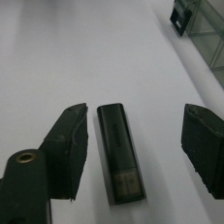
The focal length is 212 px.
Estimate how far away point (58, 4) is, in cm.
24.1
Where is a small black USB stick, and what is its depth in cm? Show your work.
Pixel: (120, 151)
Opposite edges: (110, 103), (130, 200)
Apparent size = √((130 - 110)² + (200 - 103)²) = 99 px
True size ≈ 6.2 cm
Depth = focal length × true size / apparent size = 212 × 6.2 / 99 = 13.3 cm
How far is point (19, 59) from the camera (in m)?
0.184
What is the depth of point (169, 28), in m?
0.214
